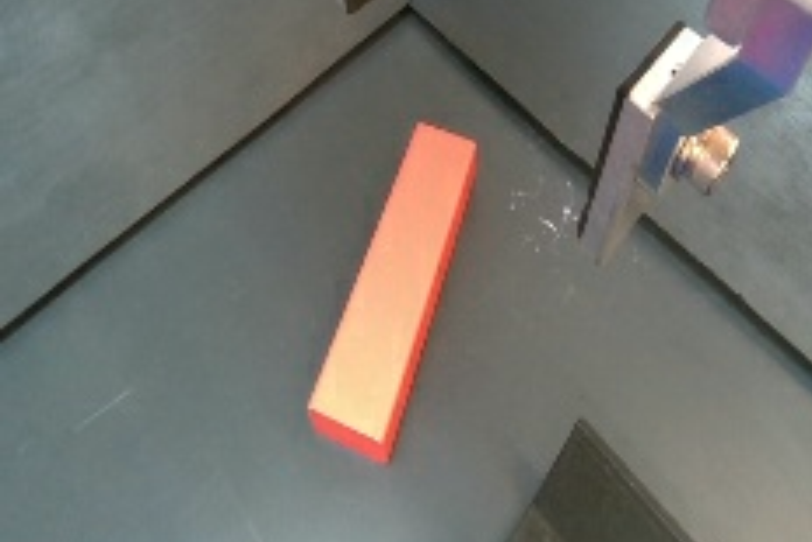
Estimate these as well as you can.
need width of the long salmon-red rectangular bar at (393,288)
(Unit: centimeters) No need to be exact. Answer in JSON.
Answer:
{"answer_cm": 4}
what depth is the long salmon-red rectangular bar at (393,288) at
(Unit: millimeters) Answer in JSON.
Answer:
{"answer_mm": 293}
